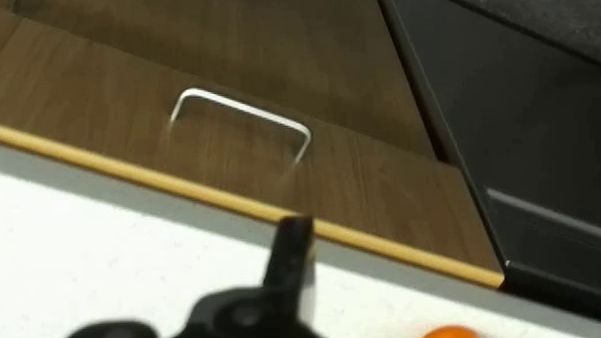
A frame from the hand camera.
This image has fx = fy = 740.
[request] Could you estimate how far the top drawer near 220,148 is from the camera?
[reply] The estimated depth of the top drawer near 220,148 from the camera is 22.3 in.
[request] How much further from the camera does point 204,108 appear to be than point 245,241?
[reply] Depth-wise, point 204,108 exceeds point 245,241 by 3.9 in.
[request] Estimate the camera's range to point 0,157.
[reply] The camera's distance to point 0,157 comes out to 18.5 in.
